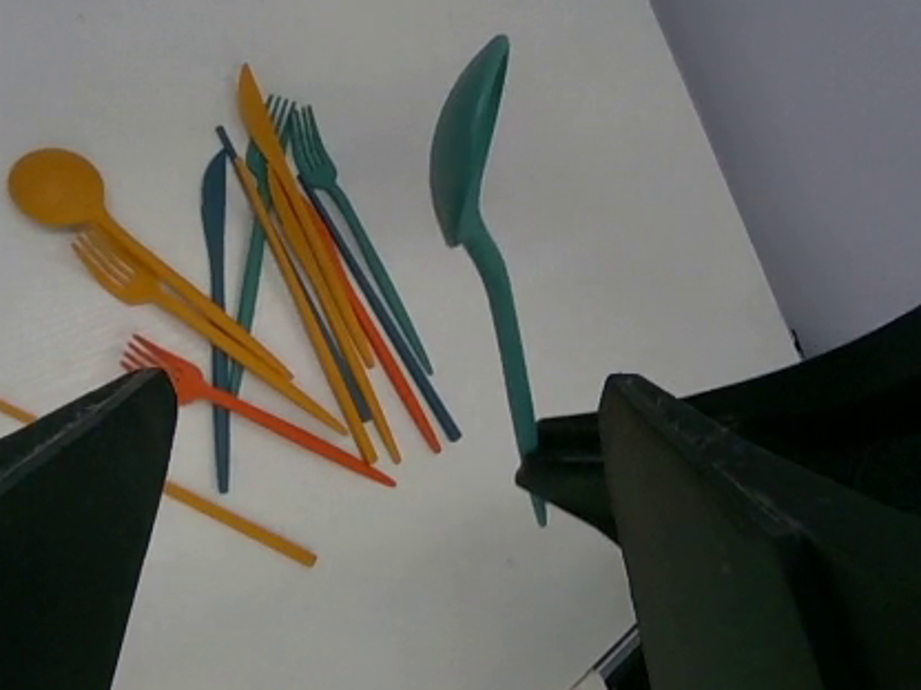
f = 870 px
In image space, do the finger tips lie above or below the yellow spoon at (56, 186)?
below

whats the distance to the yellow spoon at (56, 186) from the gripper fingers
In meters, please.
0.330 meters

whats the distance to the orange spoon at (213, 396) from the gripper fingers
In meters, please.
0.312 meters

